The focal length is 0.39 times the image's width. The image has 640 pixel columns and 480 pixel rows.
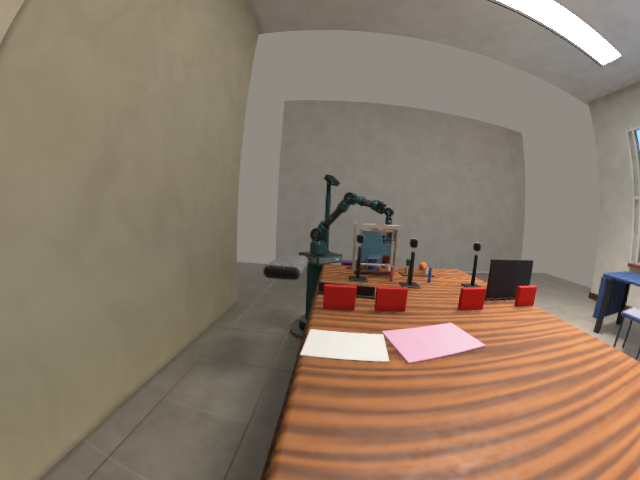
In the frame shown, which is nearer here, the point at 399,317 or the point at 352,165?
the point at 399,317

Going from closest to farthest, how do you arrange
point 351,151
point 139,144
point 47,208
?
point 47,208 → point 139,144 → point 351,151

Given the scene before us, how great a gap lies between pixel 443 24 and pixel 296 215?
4801mm

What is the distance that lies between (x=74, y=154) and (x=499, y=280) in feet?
7.540

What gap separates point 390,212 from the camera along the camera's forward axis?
1977 millimetres

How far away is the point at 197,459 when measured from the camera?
780 mm

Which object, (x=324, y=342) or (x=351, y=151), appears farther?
(x=351, y=151)

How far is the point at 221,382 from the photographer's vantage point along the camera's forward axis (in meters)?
1.464

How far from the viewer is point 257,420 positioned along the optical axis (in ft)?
3.789

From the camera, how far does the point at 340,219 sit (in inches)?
223.56

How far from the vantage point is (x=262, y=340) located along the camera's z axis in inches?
85.18

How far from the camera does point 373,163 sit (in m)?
5.507

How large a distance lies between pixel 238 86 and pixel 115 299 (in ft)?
8.727

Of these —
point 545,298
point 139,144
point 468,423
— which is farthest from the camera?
point 545,298

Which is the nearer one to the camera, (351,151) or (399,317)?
(399,317)

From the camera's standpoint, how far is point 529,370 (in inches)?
19.14

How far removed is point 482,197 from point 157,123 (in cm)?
663.1

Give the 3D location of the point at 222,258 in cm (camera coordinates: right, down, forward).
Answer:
(-109.3, 20.7, 266.3)

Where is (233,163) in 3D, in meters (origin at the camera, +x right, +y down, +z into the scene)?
(-1.029, -0.910, 2.770)

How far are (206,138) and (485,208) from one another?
6264 millimetres

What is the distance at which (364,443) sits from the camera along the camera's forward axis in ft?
1.151

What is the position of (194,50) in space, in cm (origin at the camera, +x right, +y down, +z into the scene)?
(-106.7, -161.1, 151.3)

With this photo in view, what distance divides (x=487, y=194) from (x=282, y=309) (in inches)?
224.09
